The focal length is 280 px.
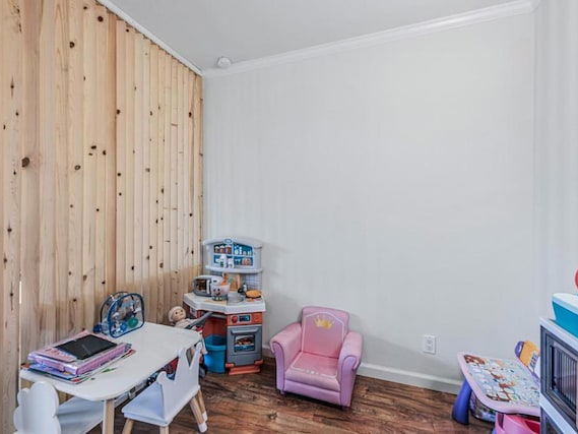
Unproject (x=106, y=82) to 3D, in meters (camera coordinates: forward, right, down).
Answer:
(1.89, -1.23, -0.90)

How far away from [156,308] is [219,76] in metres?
2.22

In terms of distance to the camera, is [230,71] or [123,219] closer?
[123,219]

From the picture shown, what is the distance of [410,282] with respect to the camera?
7.21 ft

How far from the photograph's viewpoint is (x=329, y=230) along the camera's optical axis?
2.41 m

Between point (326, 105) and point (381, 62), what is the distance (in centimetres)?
52

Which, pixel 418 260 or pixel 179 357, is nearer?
pixel 179 357

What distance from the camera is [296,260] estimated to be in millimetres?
2524

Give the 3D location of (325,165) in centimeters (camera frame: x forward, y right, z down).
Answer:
(243, 31, -45)

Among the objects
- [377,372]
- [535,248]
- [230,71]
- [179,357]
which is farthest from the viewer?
[230,71]

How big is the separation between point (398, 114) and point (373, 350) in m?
1.90

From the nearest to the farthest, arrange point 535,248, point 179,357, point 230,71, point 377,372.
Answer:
point 179,357 → point 535,248 → point 377,372 → point 230,71

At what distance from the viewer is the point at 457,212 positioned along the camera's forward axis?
208cm

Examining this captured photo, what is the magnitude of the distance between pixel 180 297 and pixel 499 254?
2.59m

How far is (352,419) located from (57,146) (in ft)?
8.06

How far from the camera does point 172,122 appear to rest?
97.5 inches

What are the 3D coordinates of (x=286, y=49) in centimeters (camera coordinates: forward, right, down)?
(243, -2, -145)

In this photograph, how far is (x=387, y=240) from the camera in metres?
2.26

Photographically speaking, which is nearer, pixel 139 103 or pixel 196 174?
pixel 139 103

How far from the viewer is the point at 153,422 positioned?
1403mm

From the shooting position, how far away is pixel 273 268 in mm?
2598

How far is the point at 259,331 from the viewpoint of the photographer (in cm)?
237

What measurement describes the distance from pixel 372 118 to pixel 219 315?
2.08 m
